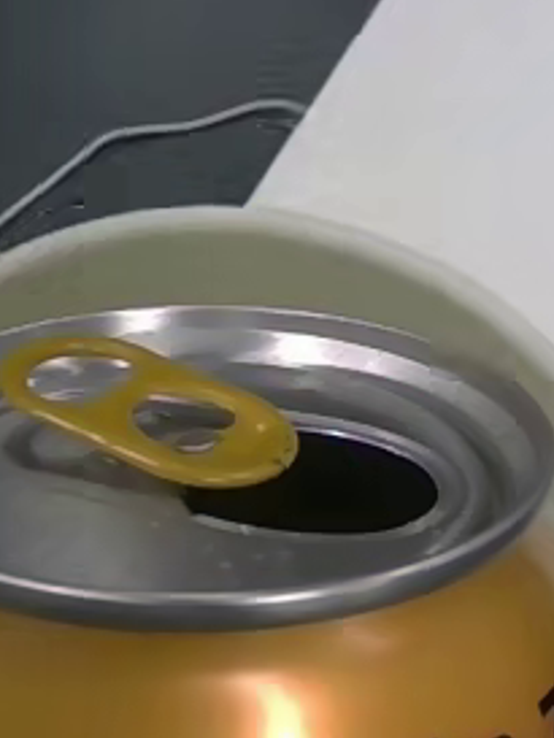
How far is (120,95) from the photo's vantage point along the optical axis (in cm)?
138.1

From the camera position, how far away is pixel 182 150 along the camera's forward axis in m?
1.37

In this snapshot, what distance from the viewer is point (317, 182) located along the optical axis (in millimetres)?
519

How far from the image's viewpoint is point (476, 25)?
553mm

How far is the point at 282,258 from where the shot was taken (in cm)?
24.6

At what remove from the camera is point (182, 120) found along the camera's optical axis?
1.38 meters

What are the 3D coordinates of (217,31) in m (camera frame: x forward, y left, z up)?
(1.422, 0.079, 0.435)

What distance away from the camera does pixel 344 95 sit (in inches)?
20.99

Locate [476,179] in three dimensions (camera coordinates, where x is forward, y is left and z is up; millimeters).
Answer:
(528, -95, 90)

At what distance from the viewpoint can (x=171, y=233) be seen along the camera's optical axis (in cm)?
24.0

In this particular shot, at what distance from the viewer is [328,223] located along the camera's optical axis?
9.52 inches

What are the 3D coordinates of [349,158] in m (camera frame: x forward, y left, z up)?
(0.525, -0.034, 0.100)
